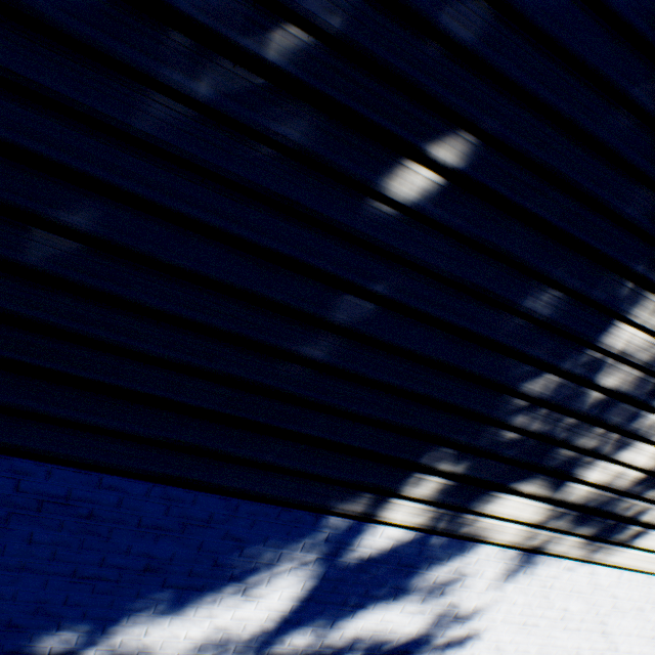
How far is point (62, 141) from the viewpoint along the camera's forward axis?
94cm

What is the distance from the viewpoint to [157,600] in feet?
4.94

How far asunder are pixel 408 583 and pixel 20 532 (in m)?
1.81

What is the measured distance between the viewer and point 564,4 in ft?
3.50

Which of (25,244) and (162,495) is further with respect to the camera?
(162,495)

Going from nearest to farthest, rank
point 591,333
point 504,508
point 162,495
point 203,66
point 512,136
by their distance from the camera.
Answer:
point 203,66 < point 512,136 < point 162,495 < point 591,333 < point 504,508

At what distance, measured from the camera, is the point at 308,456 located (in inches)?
55.8

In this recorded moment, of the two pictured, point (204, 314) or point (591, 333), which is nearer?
point (204, 314)

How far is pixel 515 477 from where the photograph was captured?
168cm

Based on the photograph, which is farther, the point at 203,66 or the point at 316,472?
the point at 316,472

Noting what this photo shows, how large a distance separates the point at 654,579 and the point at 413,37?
3.44 metres

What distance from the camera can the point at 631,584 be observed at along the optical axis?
217 cm

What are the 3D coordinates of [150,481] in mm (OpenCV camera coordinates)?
(-711, 621, 1319)

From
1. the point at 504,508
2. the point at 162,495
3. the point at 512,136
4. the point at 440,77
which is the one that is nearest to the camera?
the point at 440,77

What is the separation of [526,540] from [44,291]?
255 centimetres

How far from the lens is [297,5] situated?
95 centimetres

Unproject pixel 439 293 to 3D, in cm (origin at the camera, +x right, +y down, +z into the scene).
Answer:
(44, -14, 130)

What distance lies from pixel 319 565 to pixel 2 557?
132 cm

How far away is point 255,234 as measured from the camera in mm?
1111

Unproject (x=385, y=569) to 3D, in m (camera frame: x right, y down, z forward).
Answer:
(0.30, 1.27, 1.71)

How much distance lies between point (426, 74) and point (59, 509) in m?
2.07

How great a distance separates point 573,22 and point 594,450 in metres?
1.87

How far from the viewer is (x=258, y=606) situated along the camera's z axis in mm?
1630
